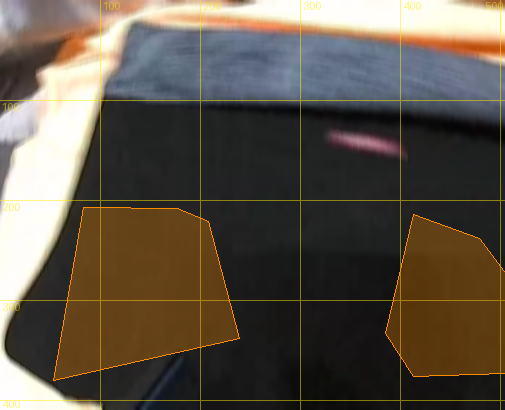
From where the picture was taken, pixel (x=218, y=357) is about 0.17m away.
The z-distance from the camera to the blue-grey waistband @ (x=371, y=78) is 0.18m.
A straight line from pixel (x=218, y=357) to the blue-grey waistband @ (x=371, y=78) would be 0.13m long.
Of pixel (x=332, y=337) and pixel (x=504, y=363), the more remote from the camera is pixel (x=332, y=337).
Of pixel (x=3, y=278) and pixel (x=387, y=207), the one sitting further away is pixel (x=3, y=278).
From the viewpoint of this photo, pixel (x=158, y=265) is 0.20m away.
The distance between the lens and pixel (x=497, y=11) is 0.18m.
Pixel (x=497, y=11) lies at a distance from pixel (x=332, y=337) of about 0.17m.
